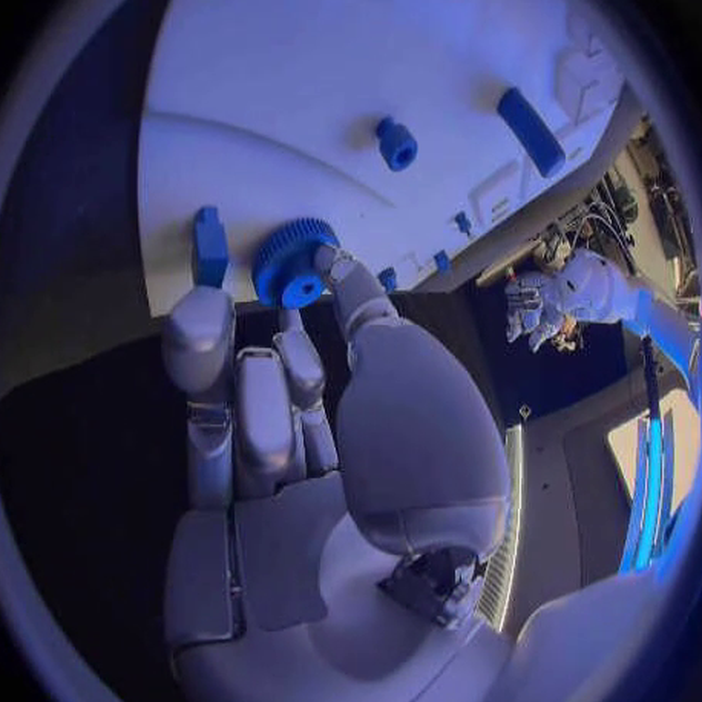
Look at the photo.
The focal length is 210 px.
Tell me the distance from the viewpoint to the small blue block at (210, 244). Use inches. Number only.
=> 2.6
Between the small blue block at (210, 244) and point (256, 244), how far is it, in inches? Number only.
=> 1.8
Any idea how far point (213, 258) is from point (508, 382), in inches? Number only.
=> 119.8
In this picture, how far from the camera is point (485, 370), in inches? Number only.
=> 84.0
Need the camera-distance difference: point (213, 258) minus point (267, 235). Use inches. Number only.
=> -1.6
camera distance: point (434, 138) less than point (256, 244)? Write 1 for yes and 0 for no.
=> 1
